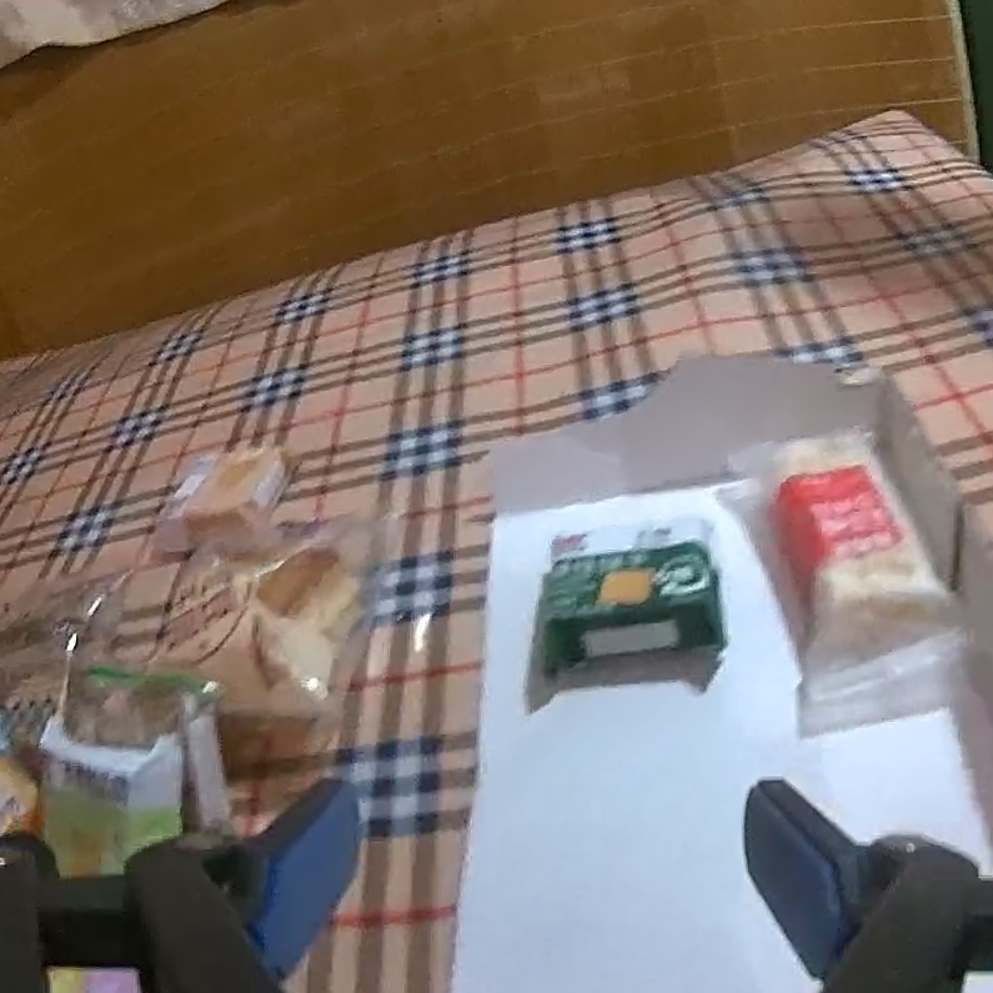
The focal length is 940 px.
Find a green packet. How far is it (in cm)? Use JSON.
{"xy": [621, 591], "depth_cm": 30.6}
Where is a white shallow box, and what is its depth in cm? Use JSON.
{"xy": [613, 924], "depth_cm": 24.8}
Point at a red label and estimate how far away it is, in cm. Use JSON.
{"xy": [828, 512], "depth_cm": 30.8}
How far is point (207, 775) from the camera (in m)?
0.294
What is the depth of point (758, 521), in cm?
34.8
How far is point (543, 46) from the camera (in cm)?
74.8
